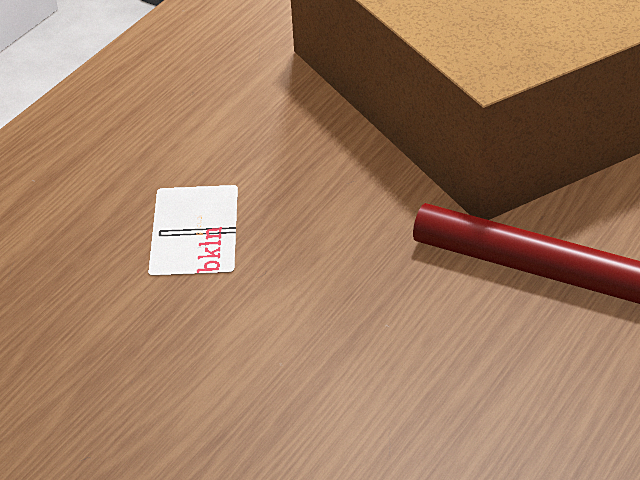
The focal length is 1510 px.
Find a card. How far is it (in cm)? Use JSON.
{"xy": [194, 230], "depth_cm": 98.0}
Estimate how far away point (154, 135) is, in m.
1.060
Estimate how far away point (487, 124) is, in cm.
92.2
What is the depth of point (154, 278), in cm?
94.8
